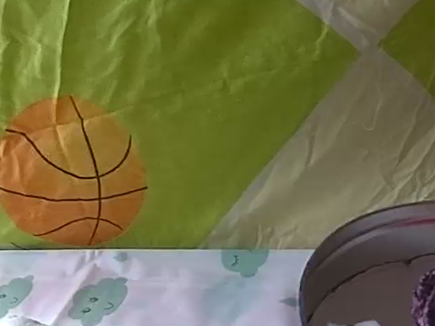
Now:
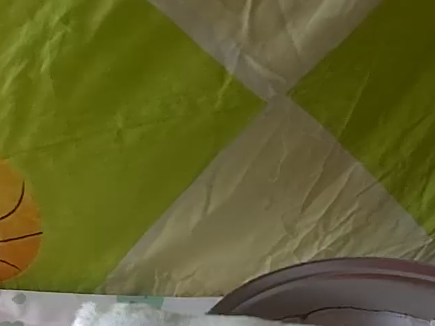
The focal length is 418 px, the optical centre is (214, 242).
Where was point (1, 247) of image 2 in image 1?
[104, 205]
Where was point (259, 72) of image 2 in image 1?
[352, 22]
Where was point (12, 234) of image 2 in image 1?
[116, 190]
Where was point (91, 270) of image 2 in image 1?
[194, 227]
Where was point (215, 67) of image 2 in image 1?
[312, 19]
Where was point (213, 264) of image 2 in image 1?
[315, 218]
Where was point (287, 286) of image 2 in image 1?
[392, 226]
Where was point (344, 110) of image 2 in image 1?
[431, 61]
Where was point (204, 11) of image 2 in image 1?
out of view
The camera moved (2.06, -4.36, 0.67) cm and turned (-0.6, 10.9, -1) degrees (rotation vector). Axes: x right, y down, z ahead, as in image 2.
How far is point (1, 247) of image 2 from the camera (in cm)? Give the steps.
Match in image 1: (104, 205)
Lens distortion: too large to triangulate
Depth ≈ 32.9 cm
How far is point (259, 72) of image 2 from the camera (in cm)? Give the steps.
Match in image 1: (352, 22)
Lens distortion: too large to triangulate
Depth ≈ 26.6 cm
